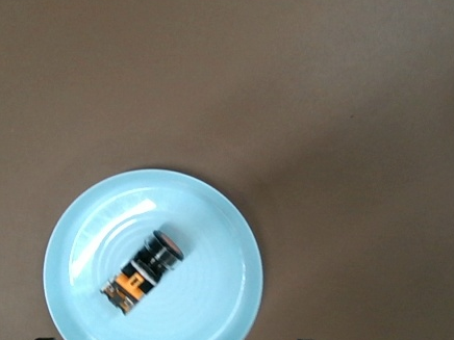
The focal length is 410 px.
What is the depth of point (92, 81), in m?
0.346
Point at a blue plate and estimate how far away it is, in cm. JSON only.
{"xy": [195, 318], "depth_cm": 35.8}
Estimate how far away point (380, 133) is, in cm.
35.2
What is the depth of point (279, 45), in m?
0.345
